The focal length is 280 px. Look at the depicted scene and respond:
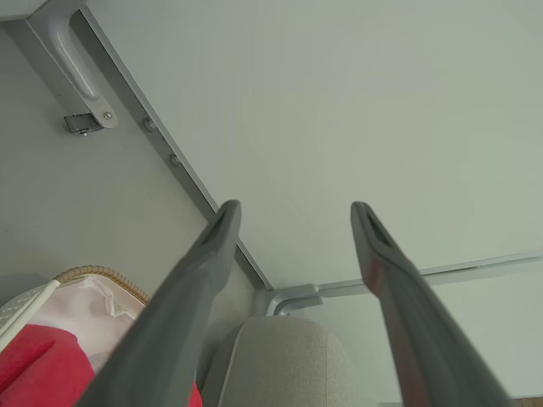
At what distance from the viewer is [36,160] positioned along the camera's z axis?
47.6 centimetres

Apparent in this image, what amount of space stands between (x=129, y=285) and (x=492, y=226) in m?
0.827

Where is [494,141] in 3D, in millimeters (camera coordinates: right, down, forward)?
(468, -130, 533)

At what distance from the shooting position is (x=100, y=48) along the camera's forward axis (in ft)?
2.093

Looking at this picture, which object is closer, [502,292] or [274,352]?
[274,352]

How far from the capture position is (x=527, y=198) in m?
0.598

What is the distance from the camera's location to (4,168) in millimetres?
433

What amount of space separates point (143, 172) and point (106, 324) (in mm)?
363

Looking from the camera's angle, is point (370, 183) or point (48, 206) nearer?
point (48, 206)

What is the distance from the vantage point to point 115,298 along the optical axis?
42.3 cm

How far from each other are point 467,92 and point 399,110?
0.411 ft

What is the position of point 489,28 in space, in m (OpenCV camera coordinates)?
(0.368, -0.297, 0.417)

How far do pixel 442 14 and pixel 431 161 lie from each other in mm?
293

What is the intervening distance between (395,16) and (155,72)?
0.483 meters

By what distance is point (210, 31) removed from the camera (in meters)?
0.517

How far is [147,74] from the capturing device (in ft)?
1.947

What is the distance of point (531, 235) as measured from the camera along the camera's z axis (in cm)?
66.4

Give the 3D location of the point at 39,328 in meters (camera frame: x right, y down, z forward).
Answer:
(-0.292, 0.158, 0.352)

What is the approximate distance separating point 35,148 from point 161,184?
28.3 cm

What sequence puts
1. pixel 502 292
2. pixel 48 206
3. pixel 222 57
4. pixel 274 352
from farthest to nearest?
pixel 502 292 → pixel 274 352 → pixel 222 57 → pixel 48 206

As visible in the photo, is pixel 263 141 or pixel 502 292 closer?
pixel 263 141

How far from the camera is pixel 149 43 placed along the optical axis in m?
0.551

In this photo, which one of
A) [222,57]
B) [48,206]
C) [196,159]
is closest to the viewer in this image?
[48,206]
